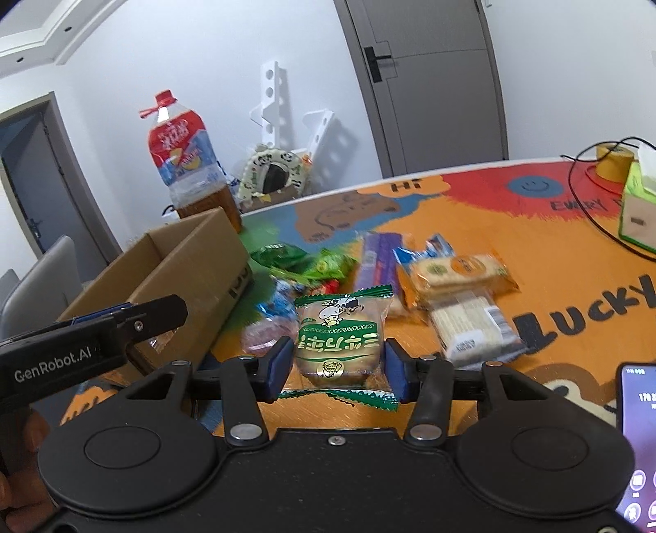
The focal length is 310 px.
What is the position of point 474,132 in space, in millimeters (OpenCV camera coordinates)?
(854, -859, 1626)

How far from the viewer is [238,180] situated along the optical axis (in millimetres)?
1695

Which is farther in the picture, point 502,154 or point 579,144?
point 502,154

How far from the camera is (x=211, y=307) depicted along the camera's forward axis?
0.936ft

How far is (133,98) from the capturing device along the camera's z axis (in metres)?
1.645

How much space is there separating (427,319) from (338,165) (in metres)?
1.791

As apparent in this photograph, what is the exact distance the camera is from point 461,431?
158 mm

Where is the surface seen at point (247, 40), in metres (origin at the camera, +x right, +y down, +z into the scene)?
(-0.544, -1.410, 1.426)

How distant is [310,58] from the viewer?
1.488 meters

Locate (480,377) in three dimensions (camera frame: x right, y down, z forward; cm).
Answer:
(4.5, 3.4, 8.5)

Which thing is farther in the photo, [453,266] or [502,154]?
[502,154]

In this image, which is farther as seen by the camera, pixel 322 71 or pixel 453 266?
pixel 322 71

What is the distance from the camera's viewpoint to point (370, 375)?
121mm

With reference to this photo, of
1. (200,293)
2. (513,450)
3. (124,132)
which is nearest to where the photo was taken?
(513,450)

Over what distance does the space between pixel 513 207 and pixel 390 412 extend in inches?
12.23

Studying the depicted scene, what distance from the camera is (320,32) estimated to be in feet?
4.549

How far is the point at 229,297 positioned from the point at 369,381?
0.235 m

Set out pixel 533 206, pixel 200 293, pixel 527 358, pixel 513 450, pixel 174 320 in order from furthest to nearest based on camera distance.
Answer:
pixel 533 206
pixel 200 293
pixel 527 358
pixel 174 320
pixel 513 450

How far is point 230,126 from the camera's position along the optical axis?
177.0 cm

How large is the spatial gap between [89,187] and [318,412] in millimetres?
2871

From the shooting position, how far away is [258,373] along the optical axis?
0.320ft

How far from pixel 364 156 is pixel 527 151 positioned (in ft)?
3.261

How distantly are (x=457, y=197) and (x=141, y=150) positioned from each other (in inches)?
94.69
